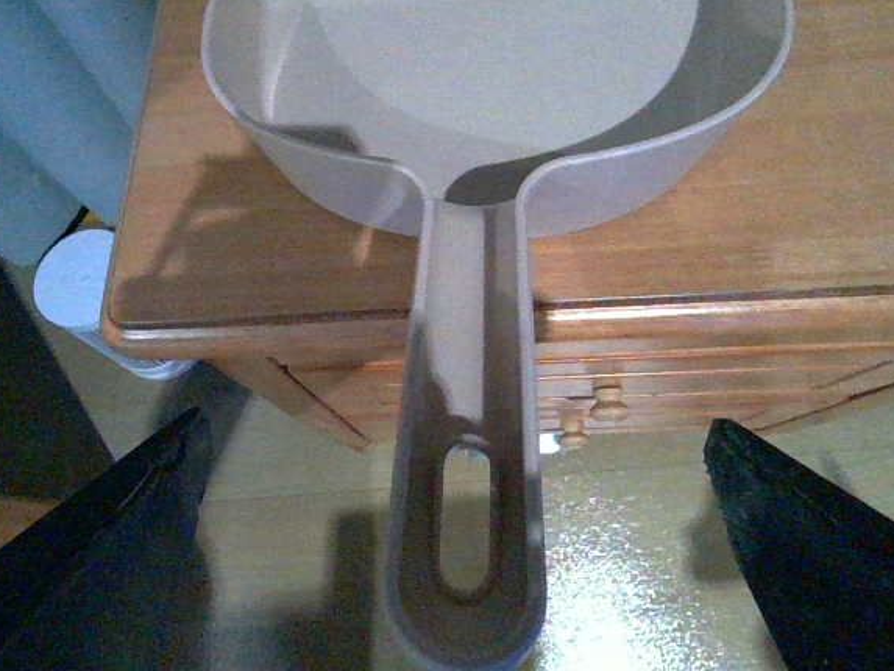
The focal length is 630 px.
1. Adding atmospheric haze in post, where far objects fade toward gray, which of the handle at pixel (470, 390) or the dustpan would keep more of its original color?
The handle
2. Taking image rows numbered from the bottom, is the row of the dustpan minus the row of the handle positive or negative?
Positive
